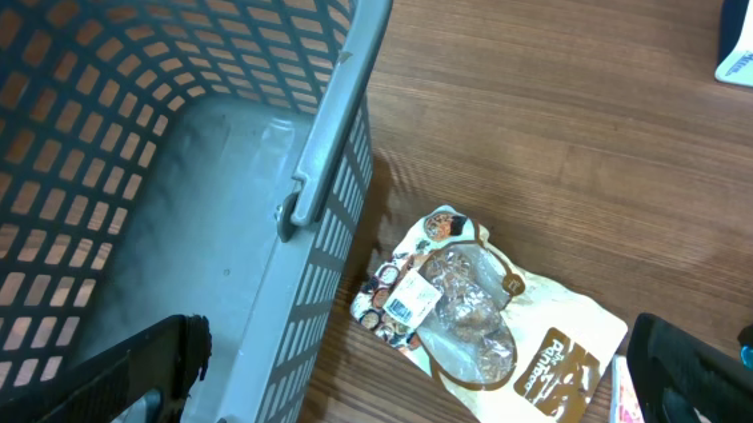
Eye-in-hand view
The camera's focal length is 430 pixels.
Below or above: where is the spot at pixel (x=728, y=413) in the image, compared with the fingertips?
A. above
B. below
B.
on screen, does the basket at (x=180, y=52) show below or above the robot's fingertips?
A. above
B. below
A.
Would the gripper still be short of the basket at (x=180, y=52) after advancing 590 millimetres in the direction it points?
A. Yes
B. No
B.
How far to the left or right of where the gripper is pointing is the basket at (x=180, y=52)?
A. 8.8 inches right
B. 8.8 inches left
B.
